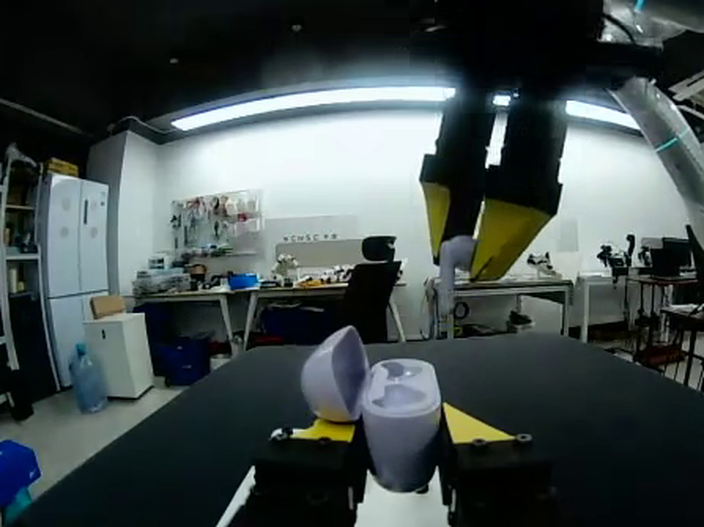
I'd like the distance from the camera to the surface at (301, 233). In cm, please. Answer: Approx. 321.1 centimeters
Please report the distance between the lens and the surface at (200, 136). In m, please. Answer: Approx. 3.435 meters
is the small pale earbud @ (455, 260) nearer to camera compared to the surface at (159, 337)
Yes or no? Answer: Yes
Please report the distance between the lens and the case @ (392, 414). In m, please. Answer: Approx. 0.092 meters
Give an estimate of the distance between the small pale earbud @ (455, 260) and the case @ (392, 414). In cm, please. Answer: Approx. 7.0 centimeters
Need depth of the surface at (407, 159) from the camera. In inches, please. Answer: Approx. 123.6 inches
